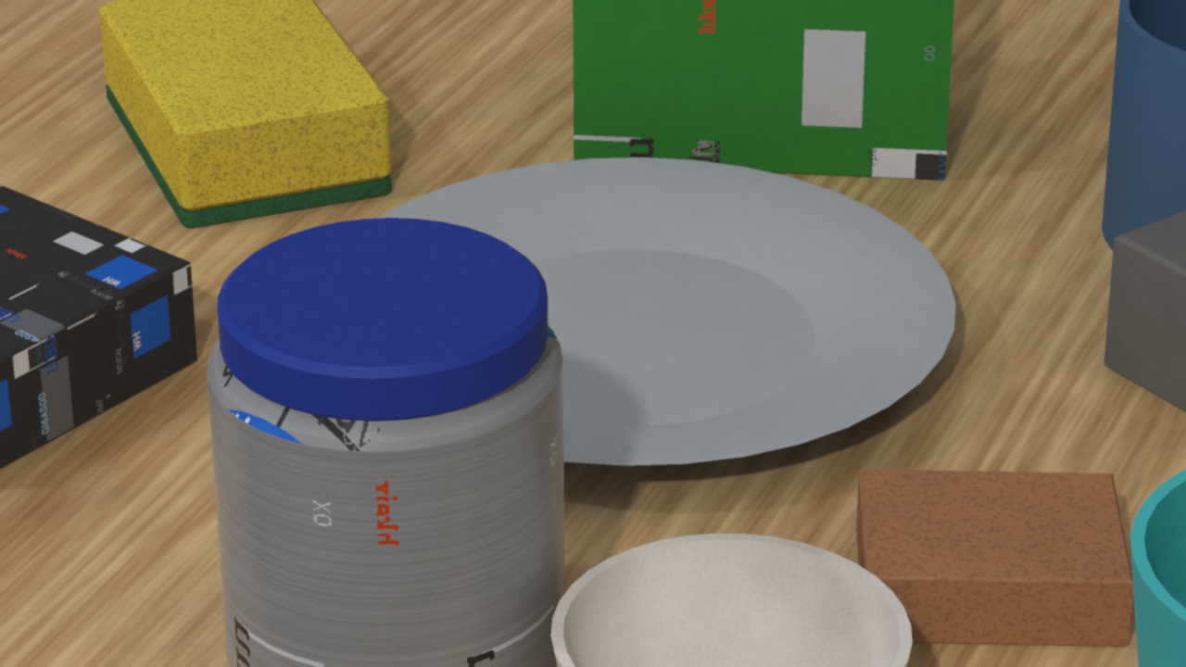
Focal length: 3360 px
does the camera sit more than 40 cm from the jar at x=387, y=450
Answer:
yes
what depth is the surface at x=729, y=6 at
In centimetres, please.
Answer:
110.2 cm
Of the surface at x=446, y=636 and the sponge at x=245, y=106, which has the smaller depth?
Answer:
the surface at x=446, y=636
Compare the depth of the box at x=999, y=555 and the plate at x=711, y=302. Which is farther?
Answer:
the plate
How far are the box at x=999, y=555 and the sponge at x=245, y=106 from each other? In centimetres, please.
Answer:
33.0 cm
